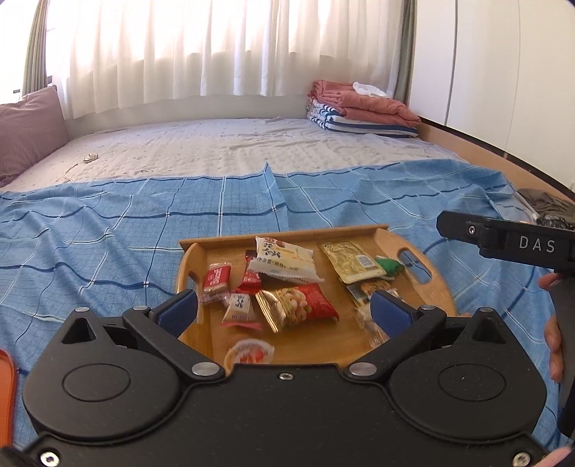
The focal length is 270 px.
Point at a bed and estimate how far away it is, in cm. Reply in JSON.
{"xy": [234, 151], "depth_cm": 91.5}
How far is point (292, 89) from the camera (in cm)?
144.8
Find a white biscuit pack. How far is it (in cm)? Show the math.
Position in the image: (284, 260)
Endpoints: (257, 253), (316, 270)
Size in the image = sqrt((316 - 257)**2 + (270 - 253)**2) = 61 px
Actual size ~ 7.8 cm
Distance from the camera = focal length * actual size / size in the image = 270 * 7.8 / 61 = 34.5 cm
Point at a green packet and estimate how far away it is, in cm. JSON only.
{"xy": [390, 266], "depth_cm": 37.5}
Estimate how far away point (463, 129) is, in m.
1.042
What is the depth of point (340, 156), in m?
0.903
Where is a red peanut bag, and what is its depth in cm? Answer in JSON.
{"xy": [298, 305], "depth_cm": 29.1}
